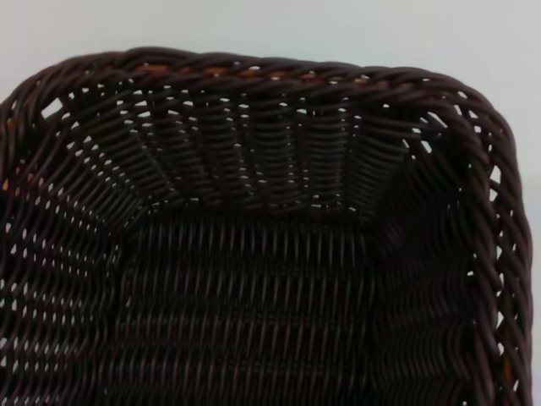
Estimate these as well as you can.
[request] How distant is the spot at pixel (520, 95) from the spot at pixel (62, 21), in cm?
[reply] 33.3 cm.
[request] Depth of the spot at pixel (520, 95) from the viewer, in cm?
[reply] 33.9 cm.
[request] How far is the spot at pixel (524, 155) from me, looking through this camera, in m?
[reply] 0.325 m.
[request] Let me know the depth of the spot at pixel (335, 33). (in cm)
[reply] 37.1 cm.
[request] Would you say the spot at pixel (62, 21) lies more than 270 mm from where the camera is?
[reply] Yes.
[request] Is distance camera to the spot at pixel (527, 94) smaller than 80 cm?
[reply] Yes.
